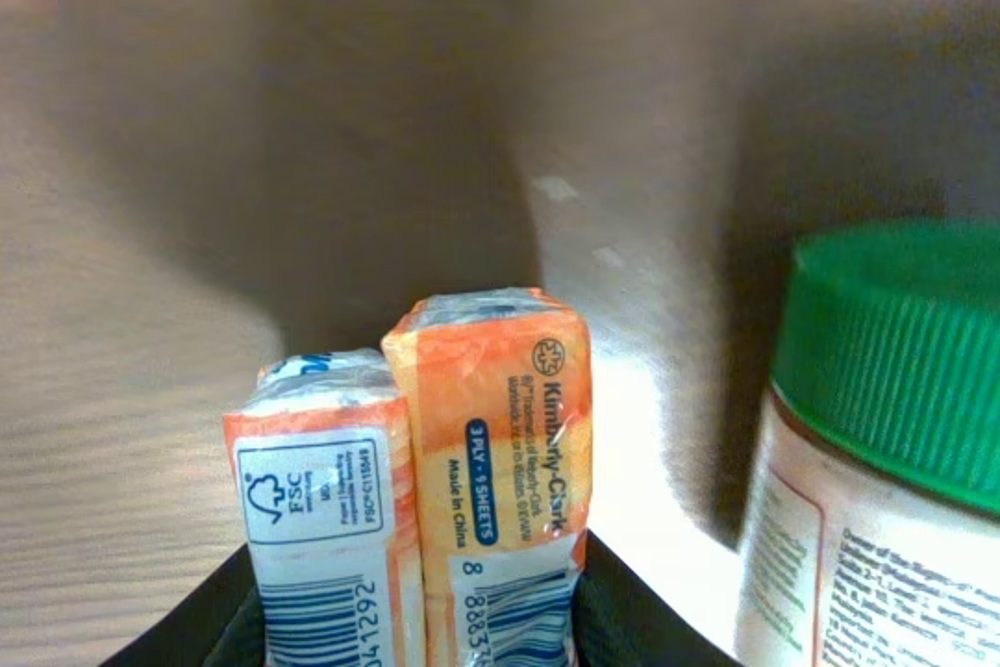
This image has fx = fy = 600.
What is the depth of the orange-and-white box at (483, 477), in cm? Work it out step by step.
True span ≈ 2.1 cm
Endpoints: (416, 479), (588, 475)
Span in the image = sqrt((588 - 416)^2 + (479 - 475)^2) = 172 px
Distance from the camera = focal length * true span / span in the image = 600 * 2.1 / 172 = 7.3 cm
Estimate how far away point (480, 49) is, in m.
0.104
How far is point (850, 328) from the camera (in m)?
0.084
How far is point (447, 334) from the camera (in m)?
0.072
